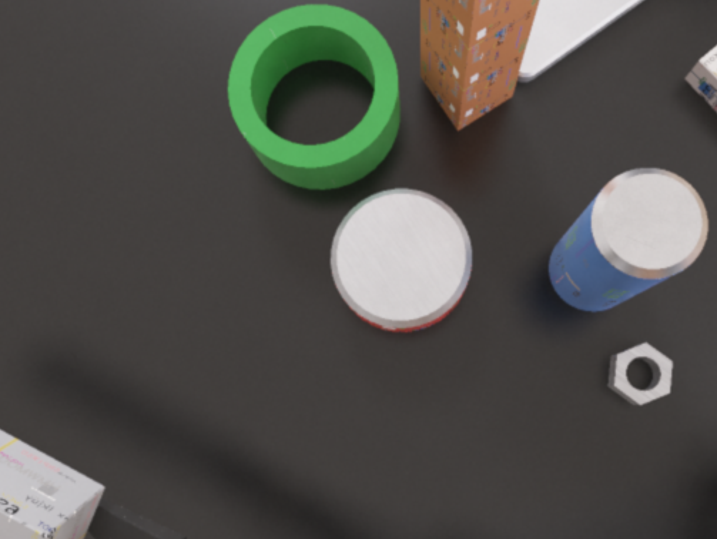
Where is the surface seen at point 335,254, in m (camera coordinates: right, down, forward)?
(-0.014, -0.009, 0.474)

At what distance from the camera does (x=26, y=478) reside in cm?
33.3

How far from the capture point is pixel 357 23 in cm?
48.4

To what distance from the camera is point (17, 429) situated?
1.662 feet

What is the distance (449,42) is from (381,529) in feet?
0.944

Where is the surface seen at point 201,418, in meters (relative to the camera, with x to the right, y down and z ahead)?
(-0.100, 0.095, 0.498)

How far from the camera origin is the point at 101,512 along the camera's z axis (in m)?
0.353

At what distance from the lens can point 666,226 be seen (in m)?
0.362

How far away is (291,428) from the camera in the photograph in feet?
1.616

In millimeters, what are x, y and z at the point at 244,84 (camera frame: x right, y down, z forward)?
(-69, -112, 483)

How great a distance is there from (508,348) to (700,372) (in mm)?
117

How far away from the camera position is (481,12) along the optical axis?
0.367 metres

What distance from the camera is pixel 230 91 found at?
19.01 inches

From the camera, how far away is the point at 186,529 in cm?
48.7

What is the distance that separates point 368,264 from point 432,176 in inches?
3.27
